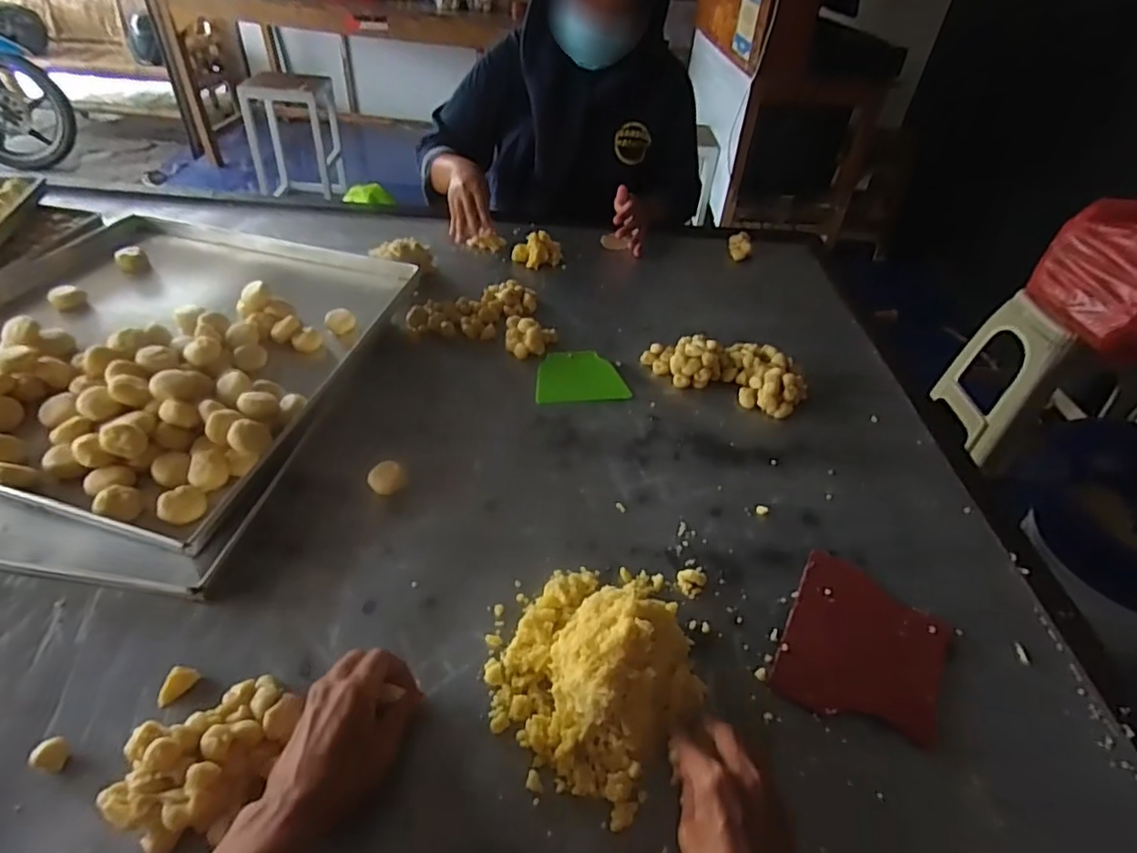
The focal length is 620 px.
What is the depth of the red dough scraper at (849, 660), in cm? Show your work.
Opposite edges: (786, 621), (943, 673)
Real size ≈ 15.6 cm
Size in the image = sqrt((943 - 786)^2 + (673 - 621)^2) = 165 px
Distance from the camera = focal length * real size / size in the image = 620 * 15.6 / 165 = 58.6 cm
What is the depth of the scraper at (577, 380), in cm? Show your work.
Opposite edges: (535, 399), (632, 394)
Real size ≈ 13.6 cm
Size in the image = sqrt((632 - 535)^2 + (399 - 394)^2) = 97 px
Distance from the camera = focal length * real size / size in the image = 620 * 13.6 / 97 = 86.9 cm
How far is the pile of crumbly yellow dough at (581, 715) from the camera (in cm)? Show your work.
Opposite edges: (622, 570), (620, 830)
Real size ≈ 21.9 cm
Size in the image = sqrt((622 - 620)^2 + (830 - 570)^2) = 260 px
Distance from the camera = focal length * real size / size in the image = 620 * 21.9 / 260 = 52.2 cm
